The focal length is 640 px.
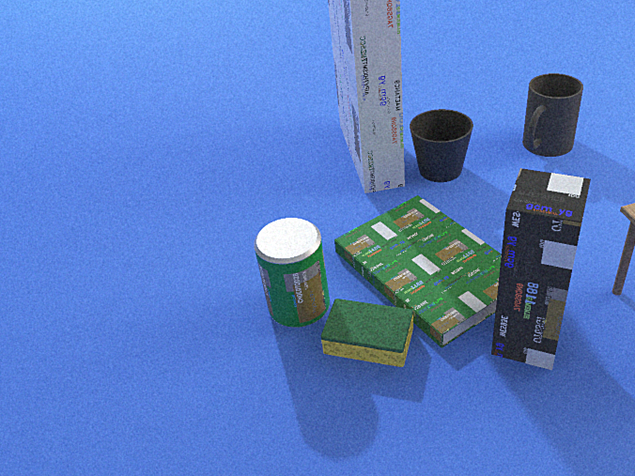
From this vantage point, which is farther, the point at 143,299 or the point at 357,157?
the point at 357,157

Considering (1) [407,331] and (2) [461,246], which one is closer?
(1) [407,331]

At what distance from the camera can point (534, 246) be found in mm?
573

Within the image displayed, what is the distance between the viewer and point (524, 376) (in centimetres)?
66.6

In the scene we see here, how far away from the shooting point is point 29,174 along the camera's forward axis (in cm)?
106.3

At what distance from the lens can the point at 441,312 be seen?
71.5 centimetres

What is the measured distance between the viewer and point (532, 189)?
1.890 ft

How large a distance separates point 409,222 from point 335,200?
13.3cm

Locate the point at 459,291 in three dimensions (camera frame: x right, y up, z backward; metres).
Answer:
(0.163, -0.061, -0.735)

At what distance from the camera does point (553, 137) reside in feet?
3.036

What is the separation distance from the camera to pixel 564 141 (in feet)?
3.055

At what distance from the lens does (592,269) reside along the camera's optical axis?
30.23 inches

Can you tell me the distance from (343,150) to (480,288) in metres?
0.375

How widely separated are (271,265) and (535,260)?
0.268 m

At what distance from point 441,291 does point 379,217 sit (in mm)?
155

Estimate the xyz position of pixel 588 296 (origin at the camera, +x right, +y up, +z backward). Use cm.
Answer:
(31.4, -6.7, -73.8)
